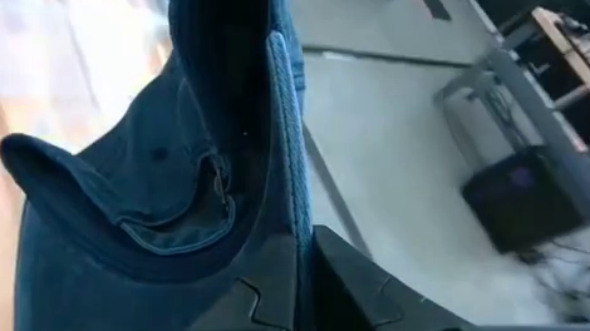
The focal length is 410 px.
Operator: At what distance from the camera does the spot at (438,267) appear?
a. 27.6 feet b. 6.7 feet c. 13.7 feet
Robot: b.
Operator: Is the spot at (585,113) less than 5.6 feet out from the lens?
a. No b. Yes
Robot: a.
Operator: I'd like to know the distance between the spot at (438,267) and the spot at (392,268).
a. 1.1 feet b. 2.2 feet c. 4.2 feet
Robot: a.
Operator: Please estimate how far the spot at (581,49) lies from the spot at (585,113).
a. 0.5 feet b. 1.8 feet c. 0.9 feet d. 3.5 feet
Robot: b.
Operator: Depth check: which is nearer the camera, the spot at (393,307) or the spot at (186,316)?
a. the spot at (393,307) b. the spot at (186,316)
Robot: a.
Operator: what's the gap in depth from the spot at (392,268) to the spot at (581,49)
a. 2.6 feet b. 1.8 feet
Robot: b.
Operator: Work out how far the spot at (111,9) is from the camera's viewpoint.
a. 1.2 feet b. 0.7 feet c. 1.8 feet
Robot: c.
